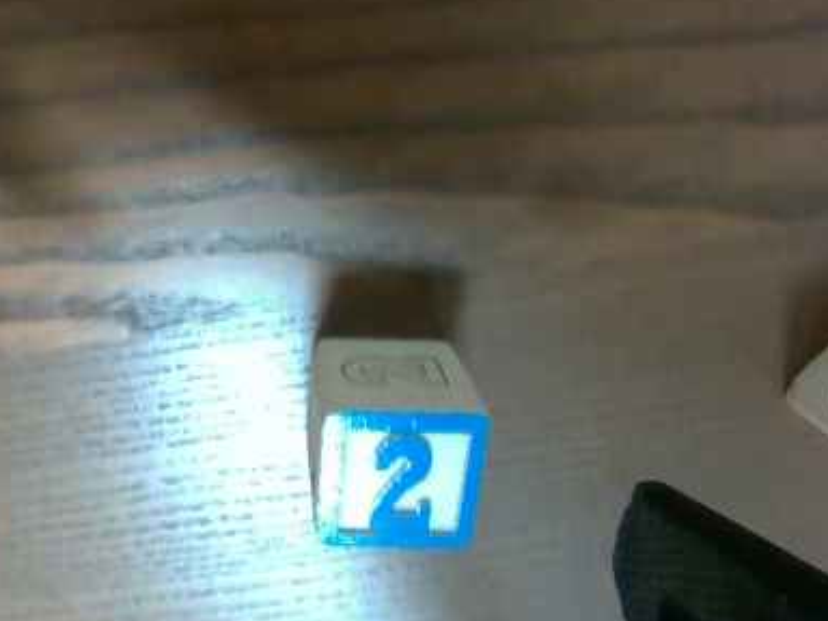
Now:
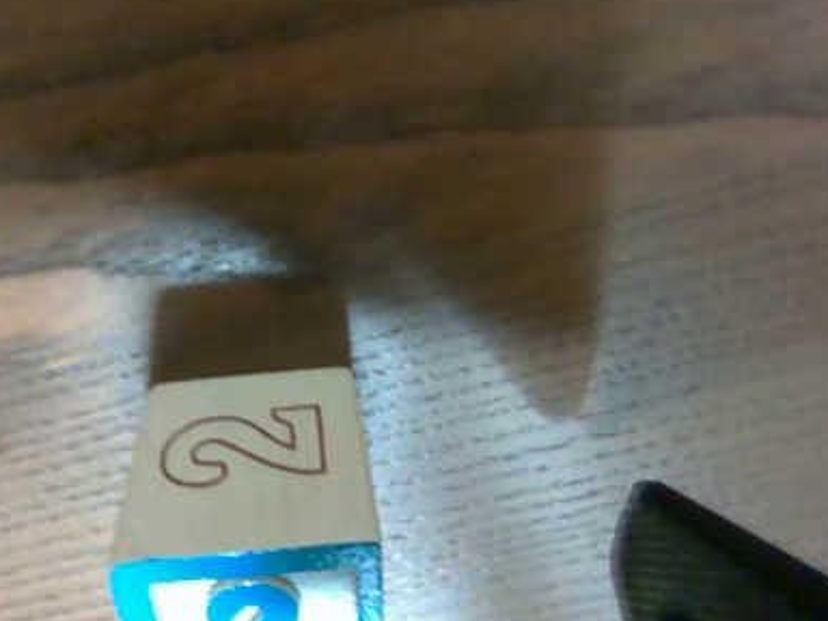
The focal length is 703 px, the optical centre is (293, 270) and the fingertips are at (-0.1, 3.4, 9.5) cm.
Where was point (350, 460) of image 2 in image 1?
[461, 382]
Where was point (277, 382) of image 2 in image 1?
[407, 345]
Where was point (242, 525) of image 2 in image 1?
[403, 402]
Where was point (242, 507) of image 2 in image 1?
[400, 395]
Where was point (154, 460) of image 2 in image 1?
[335, 371]
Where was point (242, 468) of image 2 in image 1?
[395, 380]
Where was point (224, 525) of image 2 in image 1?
[393, 401]
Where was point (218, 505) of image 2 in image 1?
[384, 393]
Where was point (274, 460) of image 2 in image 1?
[414, 378]
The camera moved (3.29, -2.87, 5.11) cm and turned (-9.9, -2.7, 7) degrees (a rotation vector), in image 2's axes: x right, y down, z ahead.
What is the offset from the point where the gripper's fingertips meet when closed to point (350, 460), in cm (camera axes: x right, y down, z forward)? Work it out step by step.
In image 1: (461, 382)
Lens distortion: small
With the camera's turn undone = (461, 382) rotated by (9.9, 2.7, -7) degrees = (500, 237)
Parallax in y = 237 - 460 = -223 px
Pixels from centre = 237 - 270 = -33 px
Depth = (focal length · move down - pixels from centre · move ahead) / parallax = (703 · (-2.87) - (-33) · 5.11) / (-223) = (-2017.61 - (-168.63)) / (-223) = -1848.98 / (-223) = 8.3 cm
Right of the camera = (x - centre x) · depth / focal length = (350 - 293) · 8.3 / 703 = 0.7 cm
Down from the camera = (y - centre y) · depth / focal length = (460 - 270) · 8.3 / 703 = 2.2 cm
From the fingertips = (right, down, depth) - fingertips = (0.7, 2.2, 8.3) - (-0.1, 3.4, 9.5) = (0.8, -1.2, -1.2) cm
Between the fingers? maybe
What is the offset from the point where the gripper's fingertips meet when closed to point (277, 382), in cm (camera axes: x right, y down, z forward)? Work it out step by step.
In image 1: (407, 345)
Lens distortion: small
With the camera's turn undone = (407, 345) rotated by (9.9, 2.7, -7) degrees = (442, 207)
Parallax in y = 207 - 382 = -175 px
Pixels from centre = 207 - 270 = -63 px
Depth = (focal length · move down - pixels from centre · move ahead) / parallax = (703 · (-2.87) - (-63) · 5.11) / (-175) = (-2017.61 - (-321.93)) / (-175) = -1695.68 / (-175) = 9.7 cm
Right of the camera = (x - centre x) · depth / focal length = (277 - 293) · 9.7 / 703 = -0.2 cm
Down from the camera = (y - centre y) · depth / focal length = (382 - 270) · 9.7 / 703 = 1.5 cm
From the fingertips = (right, down, depth) - fingertips = (-0.2, 1.5, 9.7) - (-0.1, 3.4, 9.5) = (-0.1, -1.9, 0.2) cm
Between the fingers? maybe
